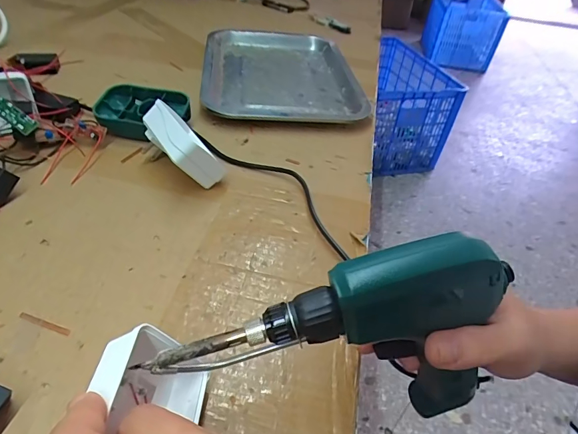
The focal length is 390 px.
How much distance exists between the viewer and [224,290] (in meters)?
0.28

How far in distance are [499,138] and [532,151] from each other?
216mm

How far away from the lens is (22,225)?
0.31 metres

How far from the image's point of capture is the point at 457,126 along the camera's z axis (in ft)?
7.84

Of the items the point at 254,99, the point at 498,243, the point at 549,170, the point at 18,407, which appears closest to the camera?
the point at 18,407

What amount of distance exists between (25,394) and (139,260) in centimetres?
10.7

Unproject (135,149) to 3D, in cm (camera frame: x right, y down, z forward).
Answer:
(-15.9, -7.0, 40.3)

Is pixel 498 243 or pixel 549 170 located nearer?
pixel 498 243

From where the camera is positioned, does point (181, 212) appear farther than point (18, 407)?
Yes

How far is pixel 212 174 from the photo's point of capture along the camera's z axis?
1.159ft

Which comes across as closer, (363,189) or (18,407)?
(18,407)

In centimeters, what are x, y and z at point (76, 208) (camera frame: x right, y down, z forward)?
(-18.0, -0.8, 33.1)

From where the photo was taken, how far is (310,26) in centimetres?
90.0

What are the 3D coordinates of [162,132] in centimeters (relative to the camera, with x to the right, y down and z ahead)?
(-11.2, -7.4, 34.5)

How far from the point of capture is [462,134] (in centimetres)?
238.9

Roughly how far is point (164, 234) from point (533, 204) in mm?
1957

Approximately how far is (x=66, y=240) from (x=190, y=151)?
11.8cm

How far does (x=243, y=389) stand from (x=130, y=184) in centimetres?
22.1

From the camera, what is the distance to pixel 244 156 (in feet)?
1.35

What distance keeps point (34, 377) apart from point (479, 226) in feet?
5.66

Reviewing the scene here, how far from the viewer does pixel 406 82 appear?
222.3 cm

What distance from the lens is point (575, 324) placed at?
26.6cm

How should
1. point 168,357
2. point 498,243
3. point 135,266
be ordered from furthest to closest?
point 498,243
point 135,266
point 168,357
